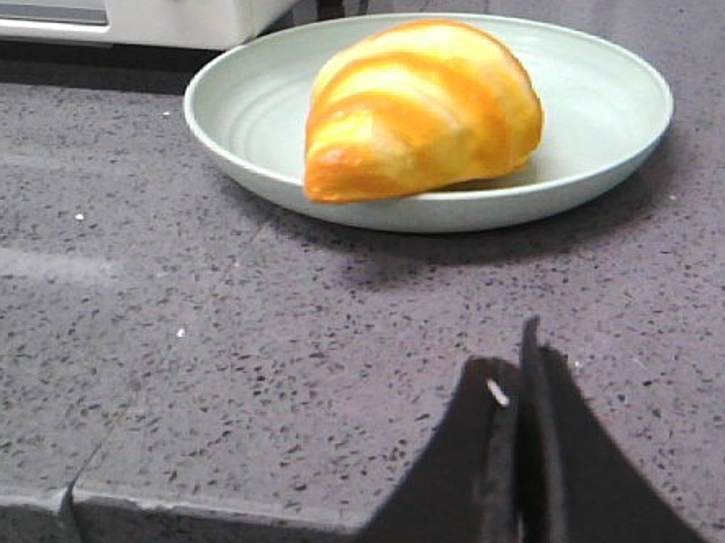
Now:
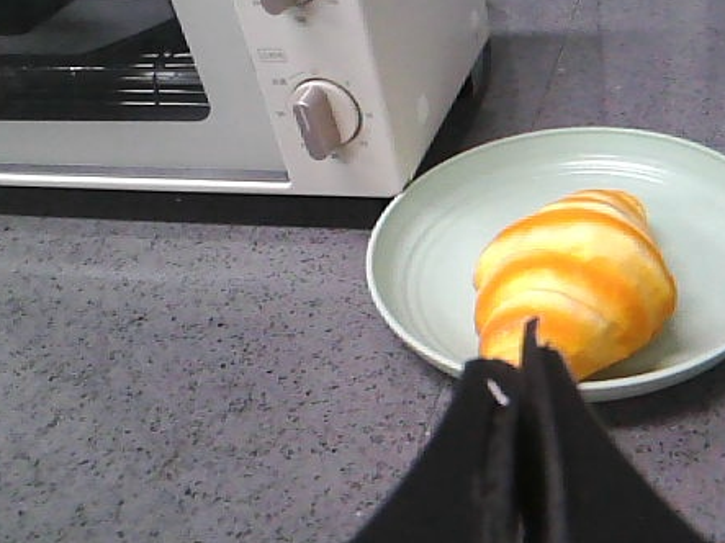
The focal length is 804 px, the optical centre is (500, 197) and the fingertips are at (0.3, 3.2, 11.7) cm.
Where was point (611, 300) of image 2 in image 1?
[467, 104]
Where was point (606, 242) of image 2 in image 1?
[467, 45]
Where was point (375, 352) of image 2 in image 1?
[186, 195]
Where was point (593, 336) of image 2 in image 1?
[443, 134]
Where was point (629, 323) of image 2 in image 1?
[487, 134]
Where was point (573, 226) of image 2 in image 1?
[430, 29]
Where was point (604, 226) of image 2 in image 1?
[465, 31]
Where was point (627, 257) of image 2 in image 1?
[490, 62]
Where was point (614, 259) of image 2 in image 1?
[475, 62]
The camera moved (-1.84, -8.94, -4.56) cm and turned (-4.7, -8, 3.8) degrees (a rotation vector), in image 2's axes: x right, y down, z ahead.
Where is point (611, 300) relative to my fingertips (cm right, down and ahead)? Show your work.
In image 1: (467, 104)
Lens distortion: small
Without the rotation = (467, 104) rotated by (4.7, 8, -3.8) degrees = (571, 35)
Disparity in y = 35 − 300 = -265 px
Pixels from centre = 35 − 197 = -162 px
Depth = (focal length × move down − pixels from centre × move ahead) / disparity = (804 × (-8.94) − (-162) × (-4.56)) / (-265) = (-7187.76 − 738.72) / (-265) = -7926.48 / (-265) = 29.9 cm
Right of the camera = (x − centre x) × depth / focal length = (611 − 500) × 29.9 / 804 = 4.1 cm
Down from the camera = (y − centre y) × depth / focal length = (300 − 197) × 29.9 / 804 = 3.8 cm
From the fingertips = (right, down, depth) − fingertips = (4.1, 3.8, 29.9) − (0.3, 3.2, 11.7) = (3.8, 0.6, 18.2) cm
Between the fingers? no
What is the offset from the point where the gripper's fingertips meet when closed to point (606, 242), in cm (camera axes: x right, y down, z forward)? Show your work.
In image 1: (467, 45)
Lens distortion: small
Without the rotation = (467, 45) rotated by (4.7, 8, -3.8) degrees = (567, -26)
Disparity in y = -26 − 242 = -268 px
Pixels from centre = -26 − 197 = -223 px
Depth = (focal length × move down − pixels from centre × move ahead) / disparity = (804 × (-8.94) − (-223) × (-4.56)) / (-268) = (-7187.76 − 1016.88) / (-268) = -8204.64 / (-268) = 30.6 cm
Right of the camera = (x − centre x) × depth / focal length = (606 − 500) × 30.6 / 804 = 4.0 cm
Down from the camera = (y − centre y) × depth / focal length = (242 − 197) × 30.6 / 804 = 1.7 cm
From the fingertips = (right, down, depth) − fingertips = (4.0, 1.7, 30.6) − (0.3, 3.2, 11.7) = (3.7, -1.5, 18.9) cm
Between the fingers? no
